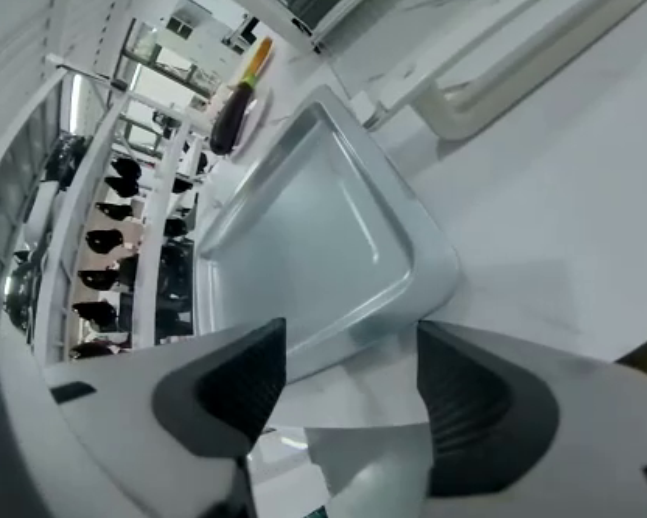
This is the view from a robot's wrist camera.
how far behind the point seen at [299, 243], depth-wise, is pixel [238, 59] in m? 2.83 m.
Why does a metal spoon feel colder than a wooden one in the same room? Metal conducts heat away from your hand faster than wood does.
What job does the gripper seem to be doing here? It seems to be reaching toward a metal tray, perhaps to pick it up or move it.
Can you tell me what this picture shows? A gripper with dark ridged fingertips is held over an empty grey metal tray on a white surface, with a dark object with a yellow-orange end lying nearby and a cluttered room in the background.
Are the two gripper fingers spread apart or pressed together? The two gripper fingers are spread apart.
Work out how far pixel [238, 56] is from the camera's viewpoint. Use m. 2.99 m.
